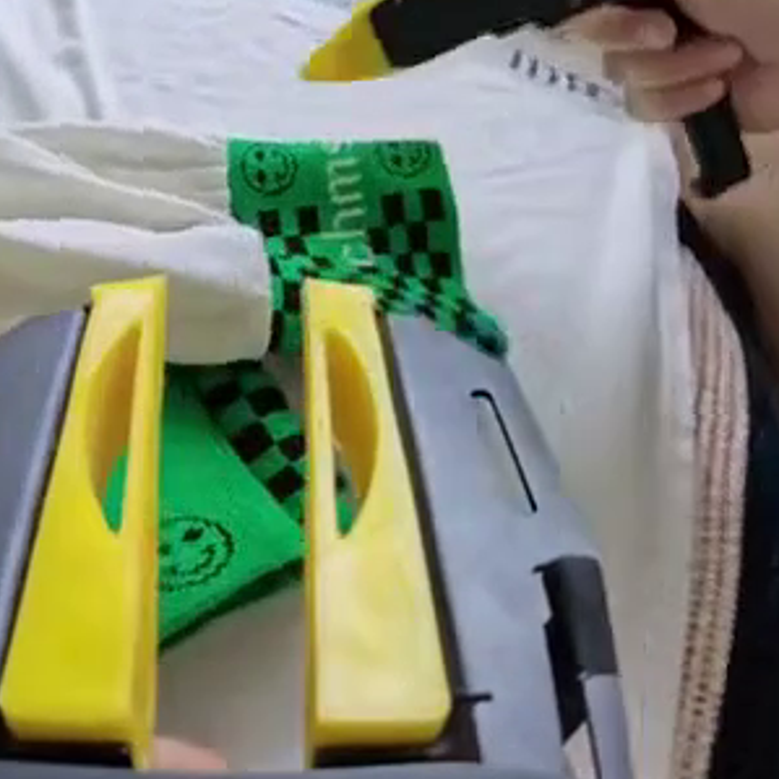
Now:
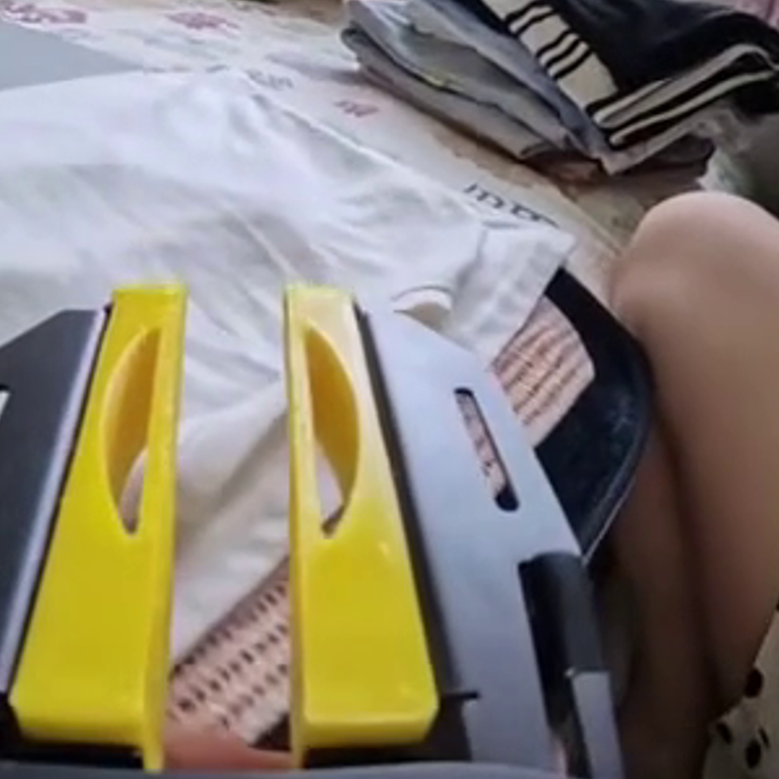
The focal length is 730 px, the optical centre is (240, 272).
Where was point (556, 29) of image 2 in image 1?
out of view
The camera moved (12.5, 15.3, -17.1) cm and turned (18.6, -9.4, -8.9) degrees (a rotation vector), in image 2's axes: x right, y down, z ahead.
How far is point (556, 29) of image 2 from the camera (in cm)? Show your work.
Match in image 1: out of view, so can't triangulate
Depth by eye ≈ 91.3 cm
